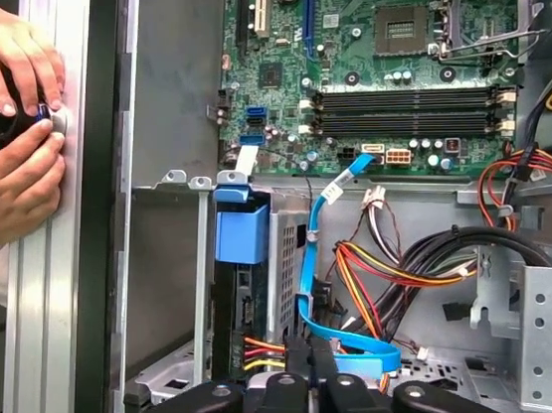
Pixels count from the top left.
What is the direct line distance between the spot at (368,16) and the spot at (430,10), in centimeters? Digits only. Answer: 4.9
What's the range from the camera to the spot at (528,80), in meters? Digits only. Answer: 0.299
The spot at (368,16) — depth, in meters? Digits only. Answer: 0.326
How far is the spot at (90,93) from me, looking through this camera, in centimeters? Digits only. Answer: 21.5
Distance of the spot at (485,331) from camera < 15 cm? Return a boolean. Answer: False
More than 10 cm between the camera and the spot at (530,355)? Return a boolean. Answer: True
